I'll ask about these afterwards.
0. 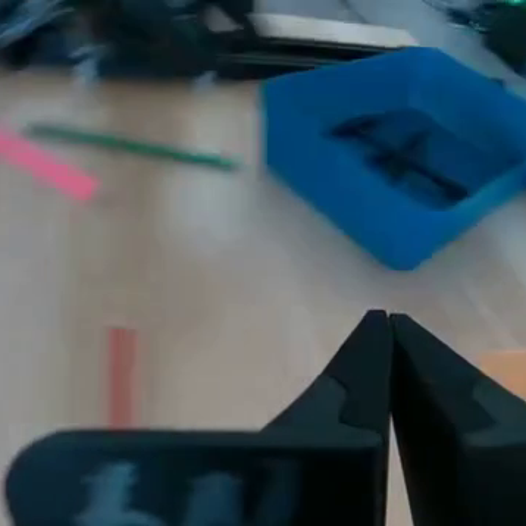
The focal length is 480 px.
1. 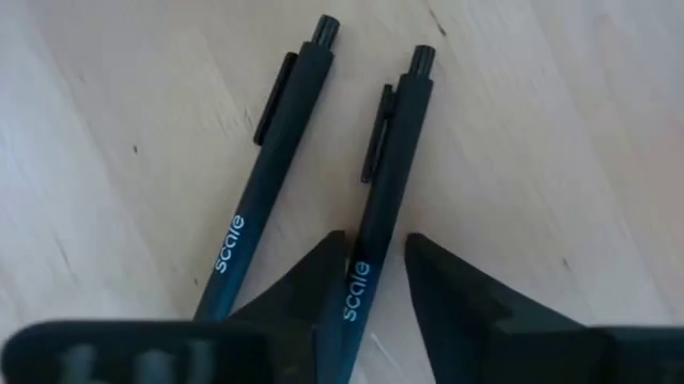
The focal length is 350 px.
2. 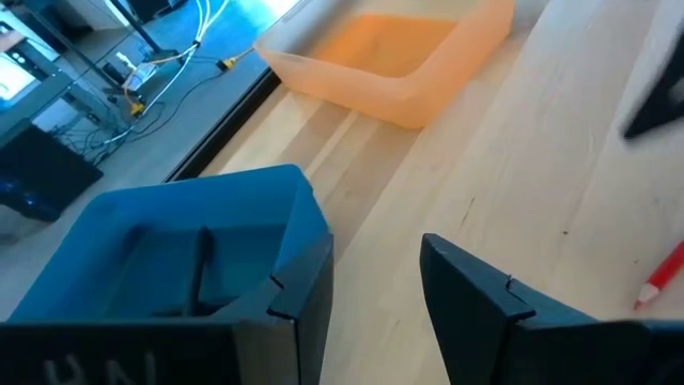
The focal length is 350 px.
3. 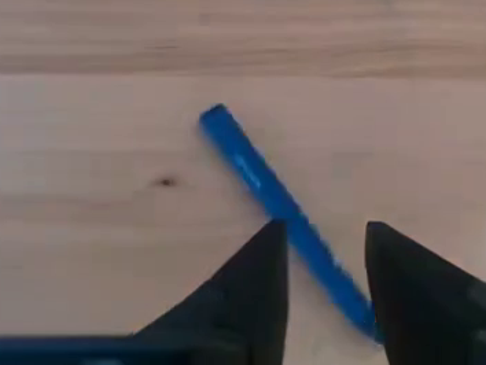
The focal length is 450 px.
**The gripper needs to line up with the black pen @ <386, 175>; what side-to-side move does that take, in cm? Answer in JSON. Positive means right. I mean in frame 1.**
{"right_cm": 0.2}

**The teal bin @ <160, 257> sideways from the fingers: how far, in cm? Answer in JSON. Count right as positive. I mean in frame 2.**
{"right_cm": -20.4}

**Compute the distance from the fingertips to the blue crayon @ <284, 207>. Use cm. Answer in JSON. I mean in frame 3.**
{"answer_cm": 2.1}

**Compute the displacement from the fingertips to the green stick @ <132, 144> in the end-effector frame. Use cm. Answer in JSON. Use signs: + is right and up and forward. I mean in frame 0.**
{"right_cm": -17.6, "up_cm": 1.1, "forward_cm": 30.2}

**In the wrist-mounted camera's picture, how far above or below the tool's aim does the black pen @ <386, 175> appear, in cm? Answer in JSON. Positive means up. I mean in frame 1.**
{"up_cm": 2.7}

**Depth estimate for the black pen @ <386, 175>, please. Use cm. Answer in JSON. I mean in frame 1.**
{"answer_cm": 9.5}

